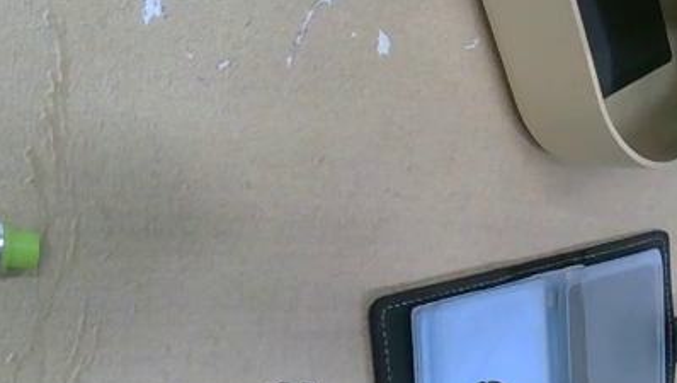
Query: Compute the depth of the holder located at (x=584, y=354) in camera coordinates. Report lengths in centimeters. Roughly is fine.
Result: 27 centimeters.
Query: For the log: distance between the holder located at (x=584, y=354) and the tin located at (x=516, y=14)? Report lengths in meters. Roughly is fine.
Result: 0.13 meters.
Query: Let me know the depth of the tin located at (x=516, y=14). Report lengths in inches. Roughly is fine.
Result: 9 inches.
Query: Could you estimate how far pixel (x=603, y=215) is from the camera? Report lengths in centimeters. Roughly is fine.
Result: 29 centimeters.
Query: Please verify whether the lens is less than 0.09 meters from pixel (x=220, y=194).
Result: No.
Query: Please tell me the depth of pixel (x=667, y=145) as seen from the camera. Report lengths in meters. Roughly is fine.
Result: 0.26 meters.
